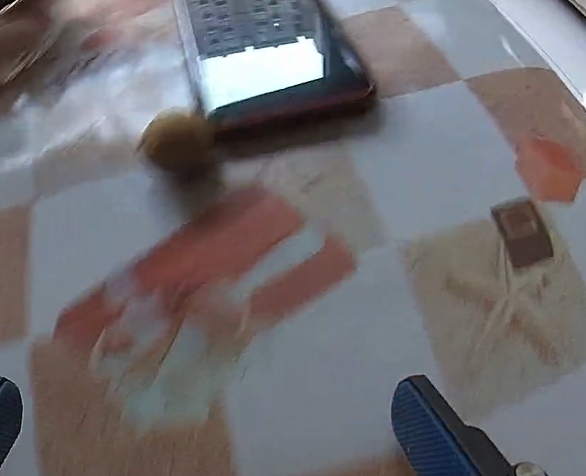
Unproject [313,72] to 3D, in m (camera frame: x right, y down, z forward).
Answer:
(0.011, -0.068, 0.175)

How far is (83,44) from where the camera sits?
0.215 meters

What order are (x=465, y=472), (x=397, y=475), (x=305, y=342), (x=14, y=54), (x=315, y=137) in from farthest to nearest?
1. (x=14, y=54)
2. (x=315, y=137)
3. (x=305, y=342)
4. (x=397, y=475)
5. (x=465, y=472)

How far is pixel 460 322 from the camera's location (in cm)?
13.2

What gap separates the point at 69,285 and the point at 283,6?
16.4cm

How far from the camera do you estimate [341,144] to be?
0.167 metres

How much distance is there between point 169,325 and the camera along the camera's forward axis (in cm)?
13.6

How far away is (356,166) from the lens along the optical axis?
162mm

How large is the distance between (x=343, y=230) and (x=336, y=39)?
0.305ft

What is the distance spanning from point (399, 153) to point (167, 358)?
11.1 cm

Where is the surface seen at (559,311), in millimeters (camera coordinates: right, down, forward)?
(93, 23, 130)

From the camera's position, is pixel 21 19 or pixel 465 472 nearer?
pixel 465 472

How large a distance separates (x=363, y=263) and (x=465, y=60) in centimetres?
11.6

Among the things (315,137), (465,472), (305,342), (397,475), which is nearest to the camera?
(465,472)

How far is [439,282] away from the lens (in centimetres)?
13.9

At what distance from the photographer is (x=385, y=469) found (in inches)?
4.44

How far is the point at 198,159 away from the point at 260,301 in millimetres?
56

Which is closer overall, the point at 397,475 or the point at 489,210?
the point at 397,475

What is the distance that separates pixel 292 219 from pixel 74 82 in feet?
0.461

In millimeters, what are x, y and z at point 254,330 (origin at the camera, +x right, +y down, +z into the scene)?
(-12, 29, 134)

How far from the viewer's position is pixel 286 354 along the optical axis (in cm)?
13.0

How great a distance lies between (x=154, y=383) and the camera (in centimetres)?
12.7

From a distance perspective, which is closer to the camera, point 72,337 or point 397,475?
point 397,475
